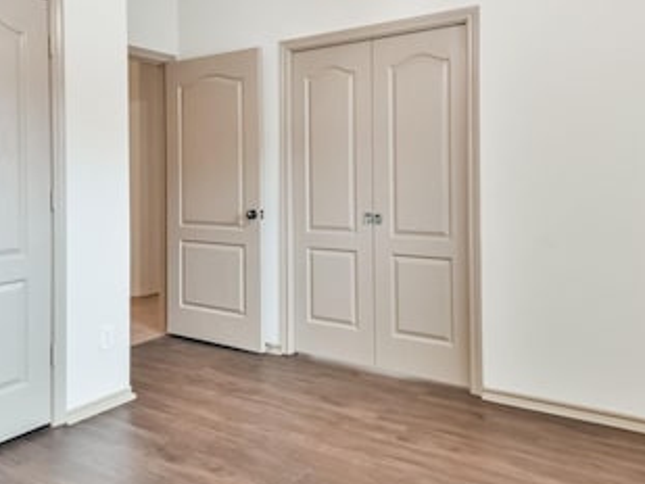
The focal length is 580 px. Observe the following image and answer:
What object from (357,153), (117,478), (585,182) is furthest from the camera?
(357,153)

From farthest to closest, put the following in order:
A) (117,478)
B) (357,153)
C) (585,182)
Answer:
(357,153)
(585,182)
(117,478)

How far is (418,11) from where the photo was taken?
3331 mm

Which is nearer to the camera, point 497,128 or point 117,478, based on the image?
point 117,478

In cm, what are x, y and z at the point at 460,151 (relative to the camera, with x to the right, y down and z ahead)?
(77, -53, 335)

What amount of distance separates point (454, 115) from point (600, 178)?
836 millimetres

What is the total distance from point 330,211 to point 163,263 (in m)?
1.56

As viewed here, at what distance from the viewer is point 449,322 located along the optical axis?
3.52 metres

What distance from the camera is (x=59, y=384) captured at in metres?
2.92

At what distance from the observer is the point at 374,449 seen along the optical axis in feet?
9.08

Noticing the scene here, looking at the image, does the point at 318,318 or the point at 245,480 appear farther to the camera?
the point at 318,318

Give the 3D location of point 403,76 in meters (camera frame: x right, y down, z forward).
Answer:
(0.48, -1.02, 3.47)

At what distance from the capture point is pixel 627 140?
286 centimetres

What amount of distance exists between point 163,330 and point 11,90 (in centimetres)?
254

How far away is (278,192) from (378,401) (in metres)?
1.50

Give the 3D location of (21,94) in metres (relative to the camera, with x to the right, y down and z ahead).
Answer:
(-1.42, -0.70, 2.60)

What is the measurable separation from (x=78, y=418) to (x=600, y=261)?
2717 mm

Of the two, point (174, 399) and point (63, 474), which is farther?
point (174, 399)

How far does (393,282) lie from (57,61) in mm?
2283

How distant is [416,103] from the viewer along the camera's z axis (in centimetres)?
346

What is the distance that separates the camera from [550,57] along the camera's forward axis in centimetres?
299

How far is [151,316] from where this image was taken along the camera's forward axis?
5243mm

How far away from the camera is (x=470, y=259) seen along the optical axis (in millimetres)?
3357
